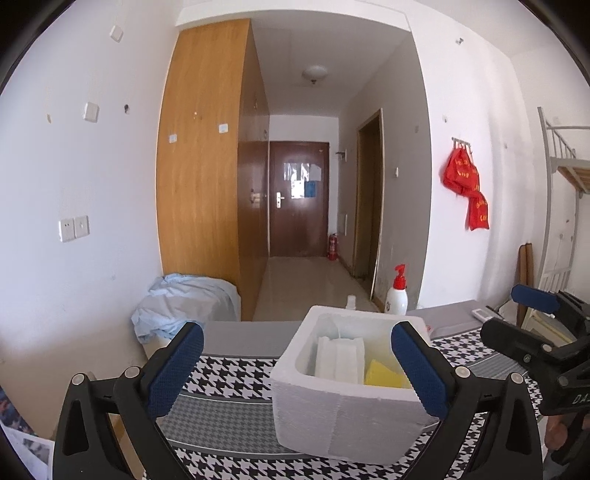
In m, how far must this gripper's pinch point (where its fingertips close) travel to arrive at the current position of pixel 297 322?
0.51

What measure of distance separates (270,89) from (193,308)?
111.56 inches

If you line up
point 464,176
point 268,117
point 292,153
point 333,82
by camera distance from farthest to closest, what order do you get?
point 292,153 → point 268,117 → point 333,82 → point 464,176

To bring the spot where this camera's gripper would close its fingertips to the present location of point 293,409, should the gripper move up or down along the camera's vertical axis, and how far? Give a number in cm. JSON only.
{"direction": "down", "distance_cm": 13.0}

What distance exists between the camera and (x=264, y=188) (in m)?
3.18

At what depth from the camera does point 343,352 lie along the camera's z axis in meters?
0.30

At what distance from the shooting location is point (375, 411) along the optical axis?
0.18 m

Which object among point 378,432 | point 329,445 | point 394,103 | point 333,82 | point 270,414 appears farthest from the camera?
point 333,82

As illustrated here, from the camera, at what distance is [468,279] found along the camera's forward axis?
4.901 feet

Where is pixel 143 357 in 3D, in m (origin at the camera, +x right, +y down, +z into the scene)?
(-0.946, 0.619, 1.068)

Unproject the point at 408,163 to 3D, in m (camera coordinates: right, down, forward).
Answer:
(0.896, -0.747, 1.551)

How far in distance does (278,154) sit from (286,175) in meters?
0.41

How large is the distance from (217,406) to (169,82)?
1.87 metres

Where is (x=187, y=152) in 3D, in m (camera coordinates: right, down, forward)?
(-0.712, -0.683, 1.245)

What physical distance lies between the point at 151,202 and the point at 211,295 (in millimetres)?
742

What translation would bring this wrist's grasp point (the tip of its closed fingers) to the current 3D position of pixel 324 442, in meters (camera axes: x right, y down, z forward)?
(0.035, 0.195, 0.080)

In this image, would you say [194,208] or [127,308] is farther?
[194,208]

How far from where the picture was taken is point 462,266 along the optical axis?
1.46 m

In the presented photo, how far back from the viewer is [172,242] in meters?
1.40

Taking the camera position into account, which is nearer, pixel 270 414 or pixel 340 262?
pixel 270 414

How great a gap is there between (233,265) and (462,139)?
1929 mm

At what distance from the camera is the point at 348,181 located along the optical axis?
322.6 cm

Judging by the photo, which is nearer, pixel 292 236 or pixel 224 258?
pixel 224 258

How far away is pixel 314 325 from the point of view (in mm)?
307

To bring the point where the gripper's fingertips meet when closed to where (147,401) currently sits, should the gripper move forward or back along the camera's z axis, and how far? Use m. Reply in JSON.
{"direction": "back", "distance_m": 0.076}

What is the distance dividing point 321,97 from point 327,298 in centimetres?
278.5

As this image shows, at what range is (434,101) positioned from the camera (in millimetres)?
1115
